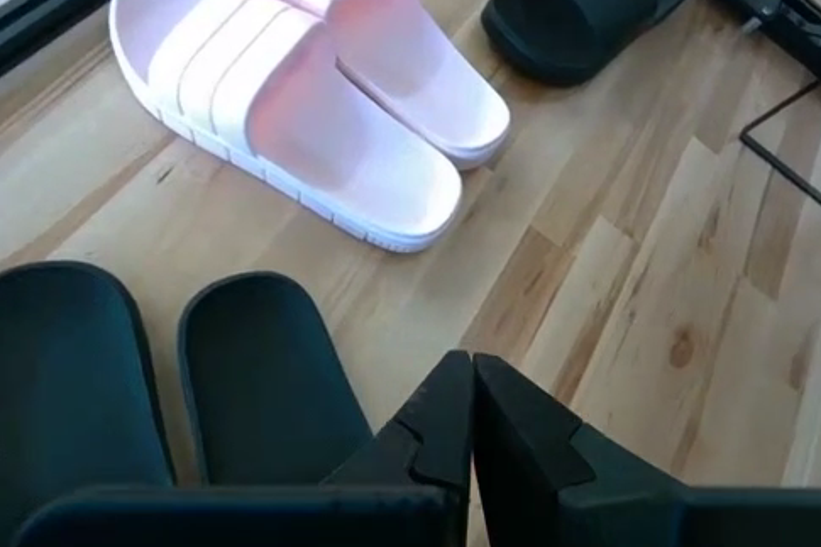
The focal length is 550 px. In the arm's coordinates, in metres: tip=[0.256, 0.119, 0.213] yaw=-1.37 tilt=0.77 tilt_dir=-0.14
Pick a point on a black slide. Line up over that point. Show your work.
Black slide: at (60, 424)
Where the gripper would land: (333, 451)
Error right in the image ≈ -0.128 m
Error up in the image ≈ 0.009 m
Image right, in the arm's axes = (cos(yaw), sin(yaw)) = (cos(-1.37), sin(-1.37)) = (0.199, -0.980)
Image up, in the arm's axes = (-sin(yaw), cos(yaw)) = (0.980, 0.199)
Move = error right × image right + error up × image up = -0.128 × (0.199, -0.980) + 0.009 × (0.980, 0.199) = (-0.017, 0.127) m
Target = tip + move = (0.256, 0.119) + (-0.017, 0.127) = (0.239, 0.246) m
Distance to move = √((-0.017)² + 0.127²) = 0.128 m
Lined up before the move (within 0.02 m)? 0.128 ≥ 0.02, so no
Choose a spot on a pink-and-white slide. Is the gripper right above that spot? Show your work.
Pink-and-white slide: at (225, 53)
Where the gripper would land: (333, 451)
Error right in the image ≈ -0.079 m
Error up in the image ≈ 0.212 m
Image right, in the arm's axes = (cos(yaw), sin(yaw)) = (cos(-1.37), sin(-1.37)) = (0.199, -0.980)
Image up, in the arm's axes = (-sin(yaw), cos(yaw)) = (0.980, 0.199)
Move = error right × image right + error up × image up = -0.079 × (0.199, -0.980) + 0.212 × (0.980, 0.199) = (0.192, 0.120) m
Target = tip + move = (0.256, 0.119) + (0.192, 0.120) = (0.448, 0.239) m
Distance to move = √(0.192² + 0.120²) = 0.226 m
Lined up (within 0.02 m)? 0.226 ≥ 0.02, so no
